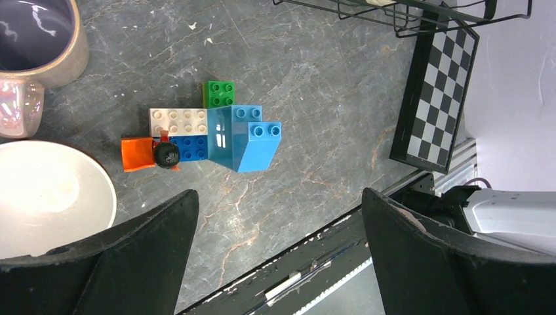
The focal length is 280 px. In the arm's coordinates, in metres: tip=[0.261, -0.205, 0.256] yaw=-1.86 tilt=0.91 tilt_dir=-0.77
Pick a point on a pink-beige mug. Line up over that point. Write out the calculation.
Pink-beige mug: pixel (43, 39)
Spot straight below the gripper: (185, 158)
Gap right in the image ~ -0.127 m
Gap up in the image ~ 0.124 m
Image right, in the arm's axes = (cos(yaw), sin(yaw)) = (cos(-1.86), sin(-1.86)) = (-0.285, -0.958)
Image up, in the arm's axes = (-sin(yaw), cos(yaw)) = (0.958, -0.285)
Move = gap right * image right + gap up * image up = -0.127 * (-0.285, -0.958) + 0.124 * (0.958, -0.285) = (0.155, 0.086) m
New position = tip + move = (0.261, -0.205) + (0.155, 0.086) = (0.416, -0.119) m
Distance to move = sqrt(0.155**2 + 0.086**2) = 0.177 m
Lined up to begin with (within 0.02 m)? 0.177 >= 0.02, so no
